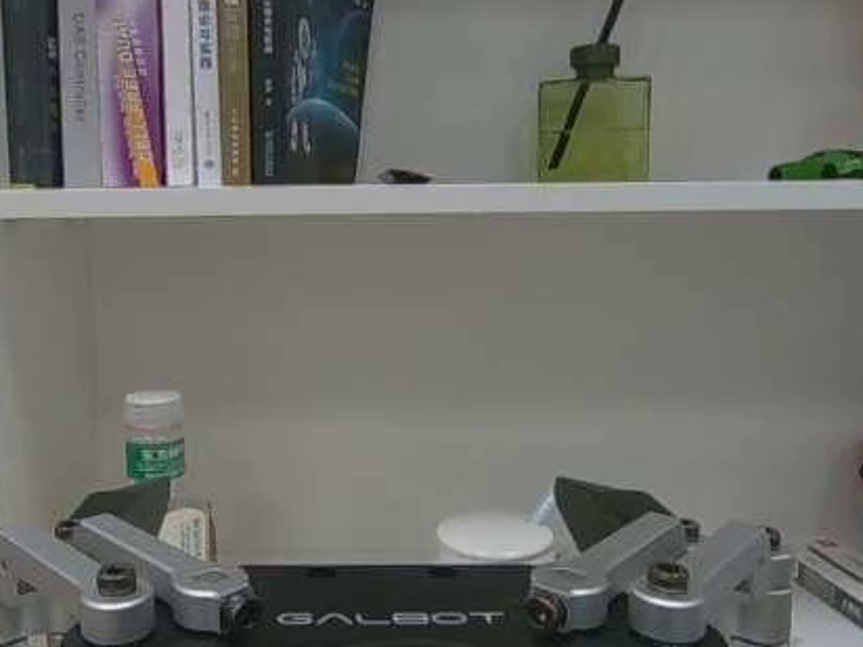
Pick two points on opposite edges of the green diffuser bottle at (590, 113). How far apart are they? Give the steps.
Physical size ≈ 8.7 cm
Edge pixels: (539, 113), (648, 113)
Apparent size = 648 - 539 = 109 px
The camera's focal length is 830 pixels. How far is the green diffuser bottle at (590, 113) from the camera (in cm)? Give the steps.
Distance from the camera = focal length * physical size / apparent size = 830 * 8.7 / 109 = 66.2 cm
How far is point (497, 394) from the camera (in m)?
0.779
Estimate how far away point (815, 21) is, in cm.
73.8
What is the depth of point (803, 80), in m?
0.745
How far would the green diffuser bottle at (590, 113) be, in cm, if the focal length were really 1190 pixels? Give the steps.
Distance from the camera = focal length * physical size / apparent size = 1190 * 8.7 / 109 = 95.0 cm
